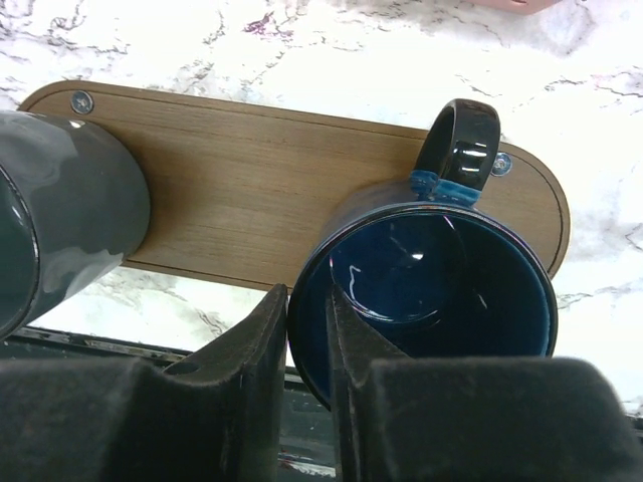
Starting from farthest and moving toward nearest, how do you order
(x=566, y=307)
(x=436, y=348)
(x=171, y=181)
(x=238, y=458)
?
(x=566, y=307) → (x=171, y=181) → (x=436, y=348) → (x=238, y=458)

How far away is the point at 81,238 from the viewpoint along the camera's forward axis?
6.21 inches

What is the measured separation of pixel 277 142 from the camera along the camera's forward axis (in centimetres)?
20.2

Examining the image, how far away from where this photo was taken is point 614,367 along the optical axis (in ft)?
0.824

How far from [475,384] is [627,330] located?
278mm

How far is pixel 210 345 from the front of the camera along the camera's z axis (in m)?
0.091

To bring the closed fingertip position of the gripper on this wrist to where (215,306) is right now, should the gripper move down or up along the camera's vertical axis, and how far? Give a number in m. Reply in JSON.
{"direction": "down", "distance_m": 0.023}

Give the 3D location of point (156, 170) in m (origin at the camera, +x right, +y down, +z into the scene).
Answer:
(-0.091, -0.040, 0.213)

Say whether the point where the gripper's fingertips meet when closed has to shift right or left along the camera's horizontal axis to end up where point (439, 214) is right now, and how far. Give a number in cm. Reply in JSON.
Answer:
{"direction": "right", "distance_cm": 4.1}

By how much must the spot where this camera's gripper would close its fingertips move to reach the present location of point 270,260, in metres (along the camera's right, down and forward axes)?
(-0.025, -0.010, 0.075)

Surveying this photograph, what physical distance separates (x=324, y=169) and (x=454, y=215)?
0.322ft

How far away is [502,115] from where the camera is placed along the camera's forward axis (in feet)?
0.698

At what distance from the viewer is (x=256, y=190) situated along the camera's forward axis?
0.211 metres

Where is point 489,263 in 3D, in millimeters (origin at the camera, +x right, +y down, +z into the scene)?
(69, 8, 164)

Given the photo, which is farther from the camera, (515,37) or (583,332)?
(583,332)

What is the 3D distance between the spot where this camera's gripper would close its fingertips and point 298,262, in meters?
0.074

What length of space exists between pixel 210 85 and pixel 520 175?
0.174m

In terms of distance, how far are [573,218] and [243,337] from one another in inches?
8.36

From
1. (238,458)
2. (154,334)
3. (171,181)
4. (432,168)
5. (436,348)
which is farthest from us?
(154,334)

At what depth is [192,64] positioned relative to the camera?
220 mm

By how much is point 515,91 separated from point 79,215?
21.8 centimetres

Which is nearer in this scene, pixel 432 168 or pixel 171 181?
pixel 432 168

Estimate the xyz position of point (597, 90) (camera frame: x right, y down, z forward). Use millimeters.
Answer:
(143, -80, 204)

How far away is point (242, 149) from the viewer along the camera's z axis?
0.672ft

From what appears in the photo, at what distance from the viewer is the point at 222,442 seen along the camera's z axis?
6.8 cm

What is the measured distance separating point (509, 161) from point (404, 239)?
0.065 m

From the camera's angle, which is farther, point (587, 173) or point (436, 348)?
point (587, 173)
